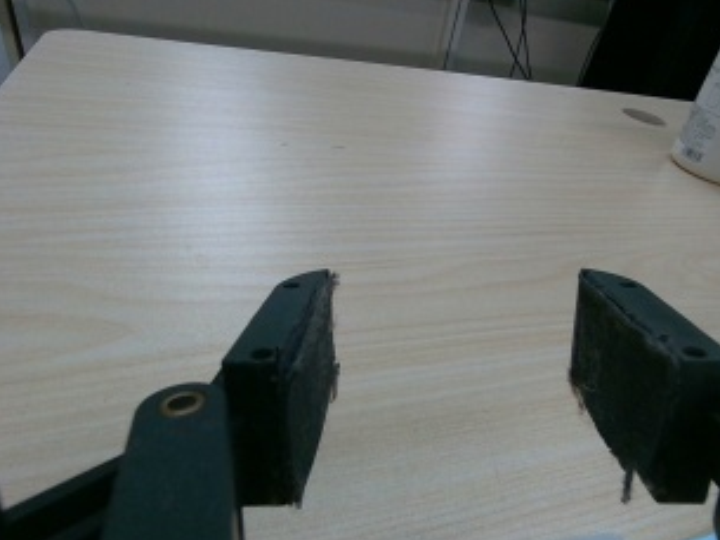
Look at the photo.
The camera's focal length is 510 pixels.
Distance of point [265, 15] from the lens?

Roughly 1406 millimetres

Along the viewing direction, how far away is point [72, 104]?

Roughly 310 millimetres

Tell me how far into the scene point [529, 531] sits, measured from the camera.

Roughly 137 millimetres

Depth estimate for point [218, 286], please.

Roughly 202 millimetres

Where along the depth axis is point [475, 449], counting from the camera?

Roughly 156 millimetres

